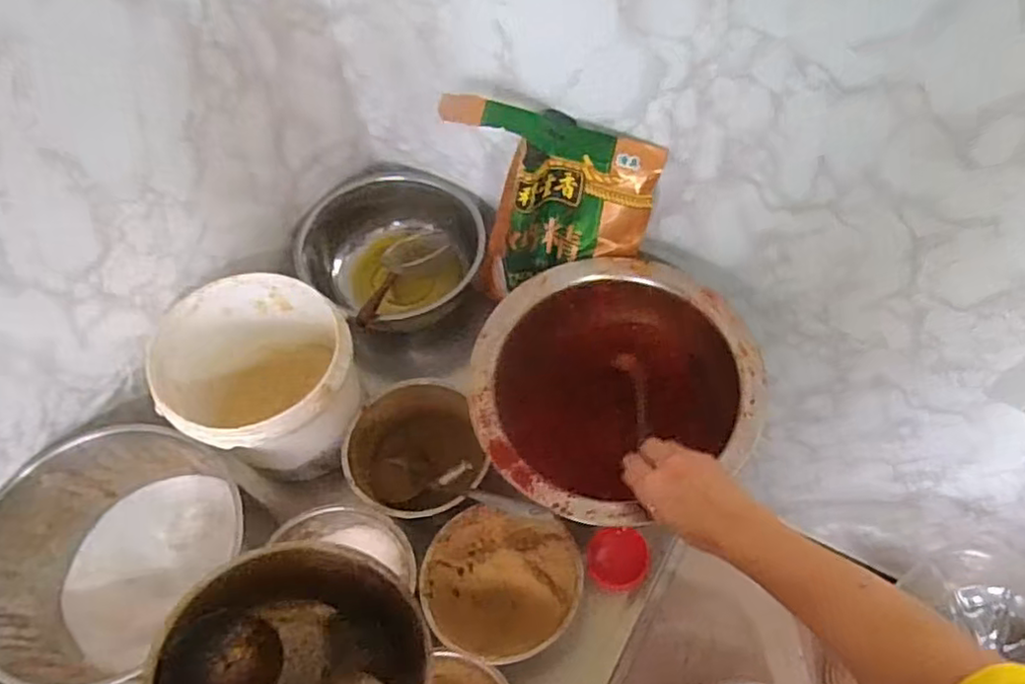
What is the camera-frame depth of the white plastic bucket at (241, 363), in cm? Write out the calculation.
Edges: (145, 375), (359, 375)
Actual size parallel to the image plane ≈ 23.1 cm
Size in pixels = 359 − 145 = 214 px
Focal length ≈ 670 px
Depth = focal length × actual size ÷ size in pixels = 670 × 23.1 ÷ 214 = 72.3 cm
